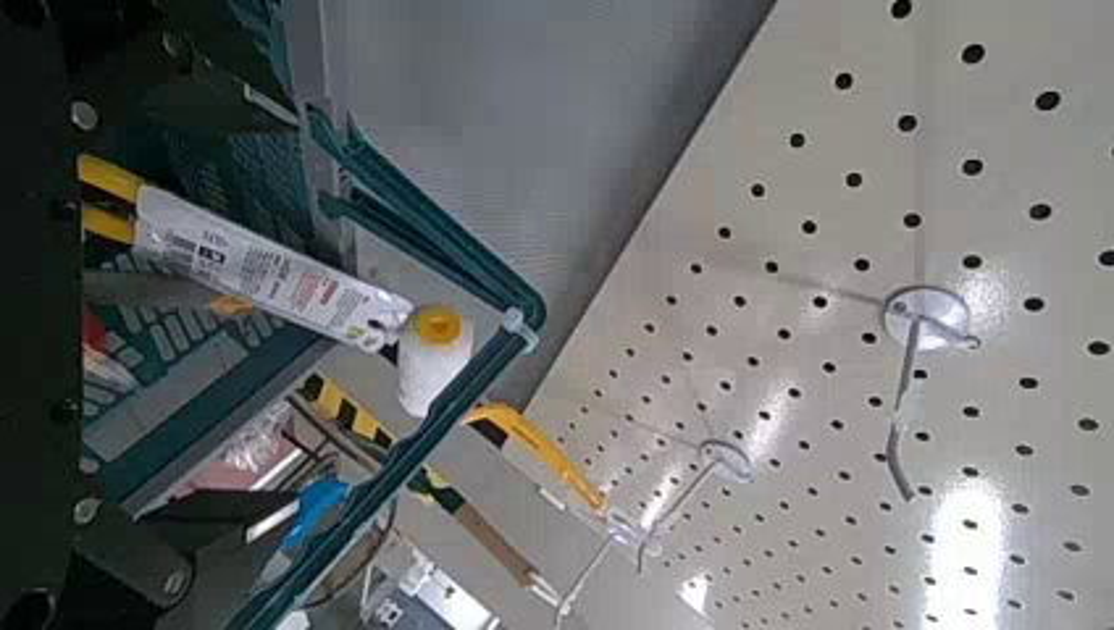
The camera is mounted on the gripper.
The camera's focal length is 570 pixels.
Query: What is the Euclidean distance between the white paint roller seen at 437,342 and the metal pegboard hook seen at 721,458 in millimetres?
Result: The distance from the white paint roller seen at 437,342 to the metal pegboard hook seen at 721,458 is 206 millimeters.
